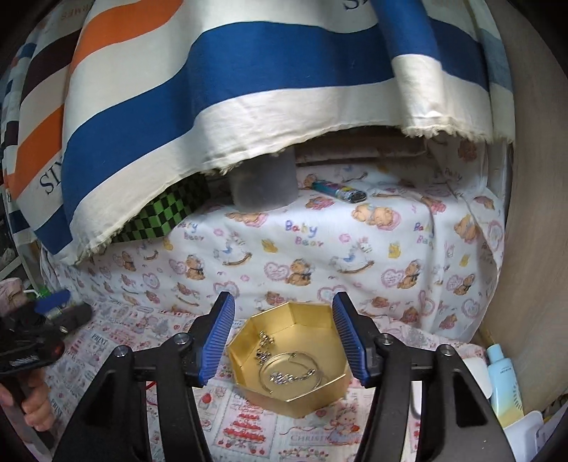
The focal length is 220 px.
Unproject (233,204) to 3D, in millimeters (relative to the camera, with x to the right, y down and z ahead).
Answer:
(-62, -43, 256)

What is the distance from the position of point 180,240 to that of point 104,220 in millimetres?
100

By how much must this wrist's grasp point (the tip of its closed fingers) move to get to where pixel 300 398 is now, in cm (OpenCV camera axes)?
(1.1, 8.2, 0.2)

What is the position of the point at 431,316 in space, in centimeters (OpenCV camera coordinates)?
(17.5, 9.1, 20.5)

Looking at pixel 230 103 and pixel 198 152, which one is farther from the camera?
pixel 198 152

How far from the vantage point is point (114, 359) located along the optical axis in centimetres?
5.4

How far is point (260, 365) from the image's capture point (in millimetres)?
206

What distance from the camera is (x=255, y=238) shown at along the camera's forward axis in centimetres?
22.3

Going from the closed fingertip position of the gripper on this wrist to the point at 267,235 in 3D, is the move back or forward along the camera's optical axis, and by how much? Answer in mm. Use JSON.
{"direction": "forward", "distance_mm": 88}

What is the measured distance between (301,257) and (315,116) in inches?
5.39

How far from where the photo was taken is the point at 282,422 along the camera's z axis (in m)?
0.144

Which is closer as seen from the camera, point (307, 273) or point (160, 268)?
point (307, 273)

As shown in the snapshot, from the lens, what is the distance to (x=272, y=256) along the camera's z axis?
233 millimetres

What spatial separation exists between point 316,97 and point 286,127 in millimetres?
41

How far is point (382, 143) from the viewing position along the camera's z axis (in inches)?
10.64

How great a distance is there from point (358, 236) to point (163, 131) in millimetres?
219

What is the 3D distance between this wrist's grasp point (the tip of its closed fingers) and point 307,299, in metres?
0.131

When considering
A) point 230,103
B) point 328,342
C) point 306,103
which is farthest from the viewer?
point 328,342

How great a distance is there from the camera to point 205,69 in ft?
0.363

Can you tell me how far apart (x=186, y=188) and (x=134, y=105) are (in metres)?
0.136

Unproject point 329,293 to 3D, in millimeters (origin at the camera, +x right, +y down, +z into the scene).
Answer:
(52, 62, 245)

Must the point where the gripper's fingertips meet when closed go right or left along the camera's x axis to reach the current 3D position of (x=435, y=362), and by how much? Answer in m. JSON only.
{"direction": "right", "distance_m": 0.059}

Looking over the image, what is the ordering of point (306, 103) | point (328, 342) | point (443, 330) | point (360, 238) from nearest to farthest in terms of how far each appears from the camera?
point (306, 103) < point (360, 238) < point (328, 342) < point (443, 330)

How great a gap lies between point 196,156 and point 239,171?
5.0 centimetres

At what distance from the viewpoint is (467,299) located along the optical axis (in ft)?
0.716

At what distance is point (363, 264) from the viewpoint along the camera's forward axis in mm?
212

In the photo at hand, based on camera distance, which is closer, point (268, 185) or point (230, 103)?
point (230, 103)
